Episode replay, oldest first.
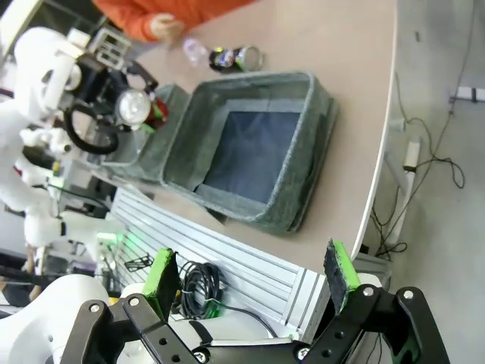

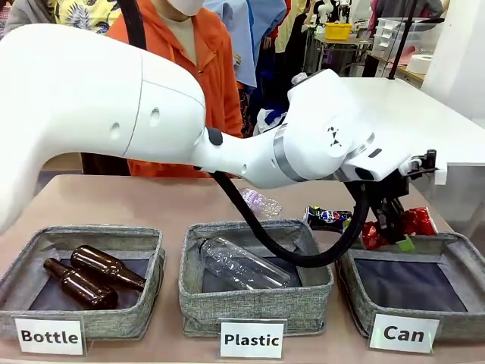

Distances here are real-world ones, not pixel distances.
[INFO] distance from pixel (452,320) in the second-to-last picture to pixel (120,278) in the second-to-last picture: 1.399 m
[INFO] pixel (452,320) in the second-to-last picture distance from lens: 0.838 m
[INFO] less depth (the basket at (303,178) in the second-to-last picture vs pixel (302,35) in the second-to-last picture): the basket at (303,178) in the second-to-last picture
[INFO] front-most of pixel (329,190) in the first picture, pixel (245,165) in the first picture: pixel (329,190) in the first picture
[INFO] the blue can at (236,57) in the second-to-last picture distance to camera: 0.538 m
